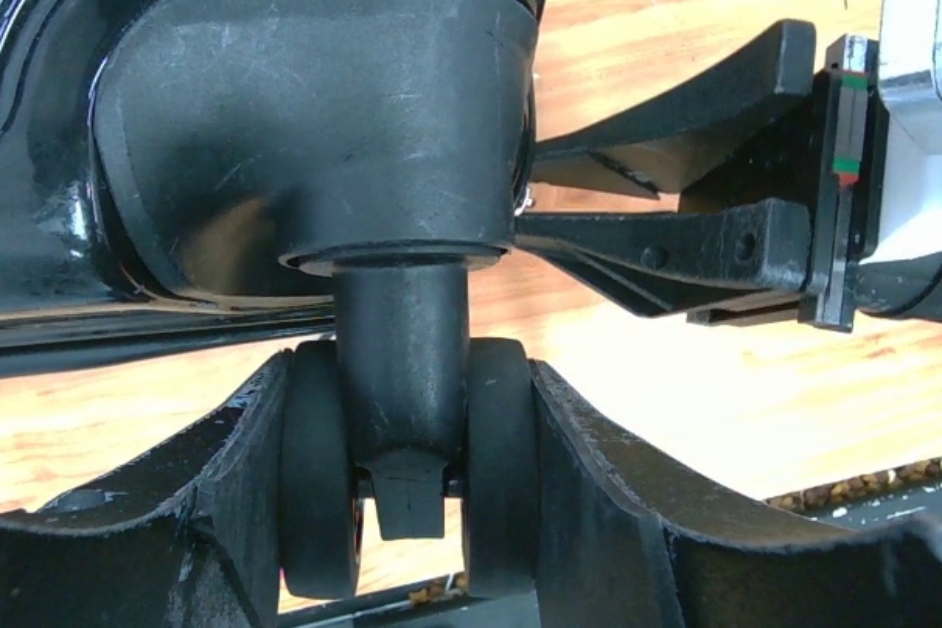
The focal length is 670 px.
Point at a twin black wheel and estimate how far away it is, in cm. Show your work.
Pixel: (324, 459)
Edges: (318, 342), (318, 599)
Span in the image = 599 - 342 = 257 px
Actual span: about 4.8 cm
Depth = focal length * actual span / span in the image = 670 * 4.8 / 257 = 12.5 cm
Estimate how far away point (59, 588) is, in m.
0.047
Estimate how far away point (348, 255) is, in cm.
11.1
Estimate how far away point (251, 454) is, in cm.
9.3
